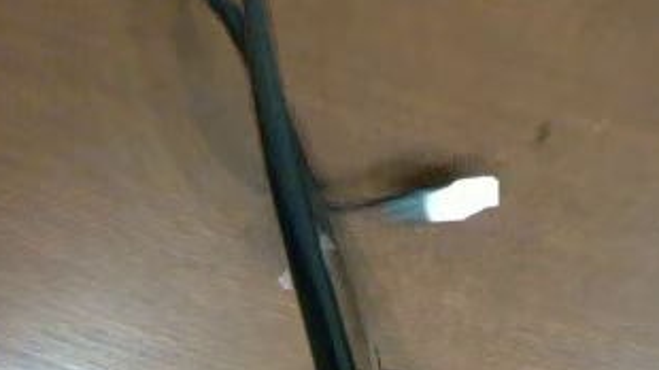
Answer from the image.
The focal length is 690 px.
Q: distance camera the point at (657, 281)
Answer in a sentence.
A: The image puts the point at (657, 281) at a depth of 9.4 in.
Q: Please give distance of the point at (409, 192) from the point at (351, 71). Answer in a sentence.
A: Measured point to point, the point at (409, 192) and the point at (351, 71) are 2.0 in apart.
Q: Determine whether the point at (52, 303) is positioned farther from the camera than the point at (409, 192).
A: yes
Q: Camera distance of the point at (351, 71)? Answer in a sentence.
A: The distance from the camera to the point at (351, 71) is 10.1 in.
